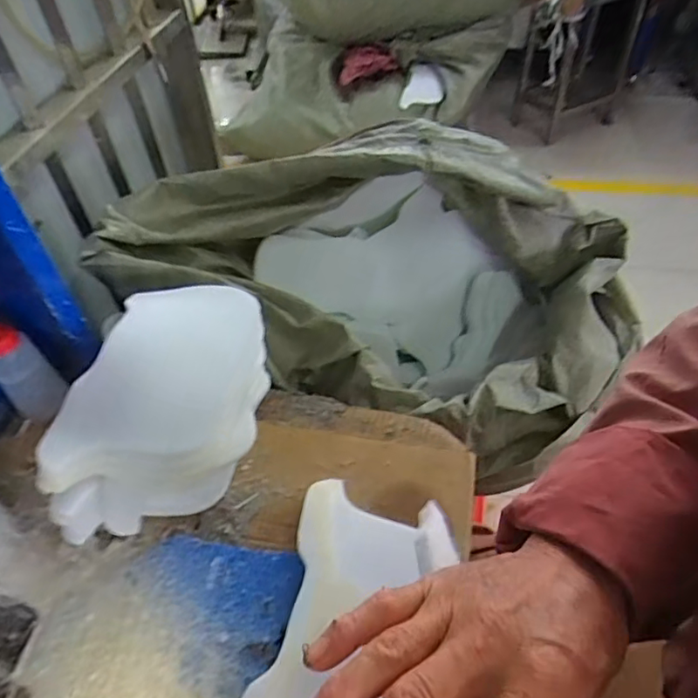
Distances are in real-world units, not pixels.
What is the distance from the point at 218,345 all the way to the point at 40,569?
252 mm

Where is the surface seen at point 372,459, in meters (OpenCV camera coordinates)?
(0.023, 0.108, 0.573)

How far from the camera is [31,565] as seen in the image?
517 millimetres

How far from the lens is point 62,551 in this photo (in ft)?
1.719

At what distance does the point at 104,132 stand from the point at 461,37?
1541mm

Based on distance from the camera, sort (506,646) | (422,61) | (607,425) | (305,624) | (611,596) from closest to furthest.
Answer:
1. (506,646)
2. (611,596)
3. (607,425)
4. (305,624)
5. (422,61)

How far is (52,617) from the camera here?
484mm

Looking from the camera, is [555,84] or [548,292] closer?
[548,292]

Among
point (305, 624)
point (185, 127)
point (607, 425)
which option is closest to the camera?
point (607, 425)

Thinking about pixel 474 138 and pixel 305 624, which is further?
pixel 474 138

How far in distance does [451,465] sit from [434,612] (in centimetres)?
31.0

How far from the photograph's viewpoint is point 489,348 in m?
0.924

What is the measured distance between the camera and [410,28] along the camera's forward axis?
6.337 ft

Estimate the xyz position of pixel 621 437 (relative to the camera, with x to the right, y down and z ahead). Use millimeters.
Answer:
(156, 51, 337)

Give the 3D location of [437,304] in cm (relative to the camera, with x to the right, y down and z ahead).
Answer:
(14.1, -7.0, 93.4)

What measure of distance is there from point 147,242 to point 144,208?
0.053 metres

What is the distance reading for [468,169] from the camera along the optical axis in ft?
2.386

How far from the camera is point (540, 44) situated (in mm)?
2094

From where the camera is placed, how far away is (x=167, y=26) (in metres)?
0.833

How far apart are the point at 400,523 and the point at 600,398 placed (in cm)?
36.7

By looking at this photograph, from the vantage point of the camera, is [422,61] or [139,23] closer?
[139,23]

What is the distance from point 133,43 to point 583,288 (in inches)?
27.23

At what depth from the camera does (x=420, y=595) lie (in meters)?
0.273
